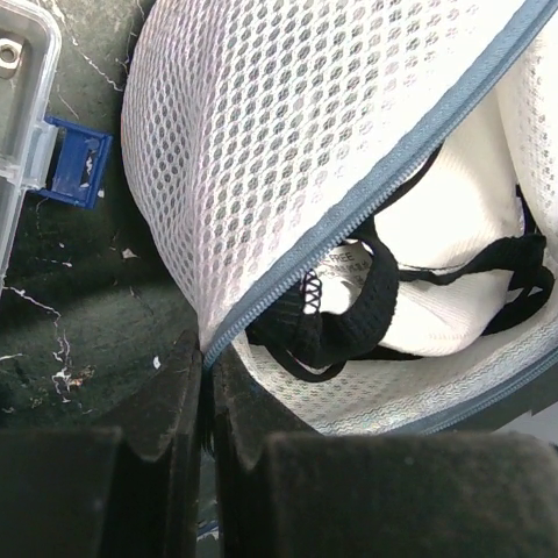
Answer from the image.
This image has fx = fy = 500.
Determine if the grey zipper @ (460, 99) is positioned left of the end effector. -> No.
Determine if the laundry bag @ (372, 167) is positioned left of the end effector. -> No.
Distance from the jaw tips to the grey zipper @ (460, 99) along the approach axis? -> 1.3 centimeters.
